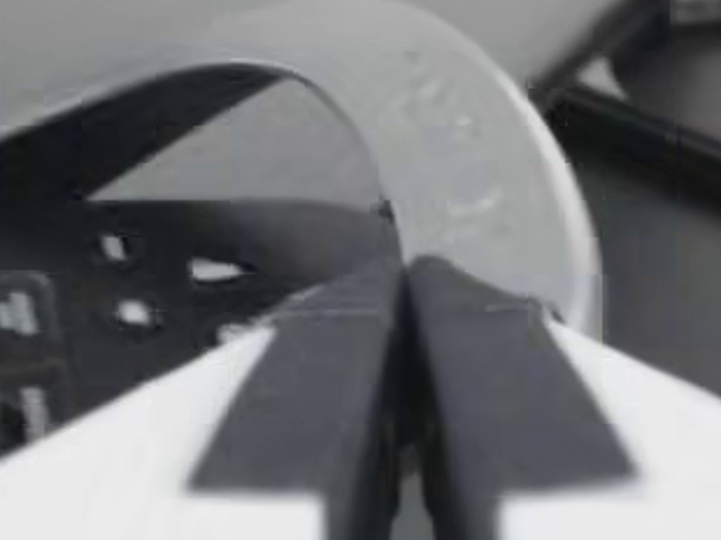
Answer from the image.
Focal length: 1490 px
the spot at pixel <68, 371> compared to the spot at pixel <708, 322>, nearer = The spot at pixel <68, 371>.
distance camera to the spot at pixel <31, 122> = 0.22 m.
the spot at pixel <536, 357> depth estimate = 0.09 m.
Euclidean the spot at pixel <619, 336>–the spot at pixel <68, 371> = 0.49 m.
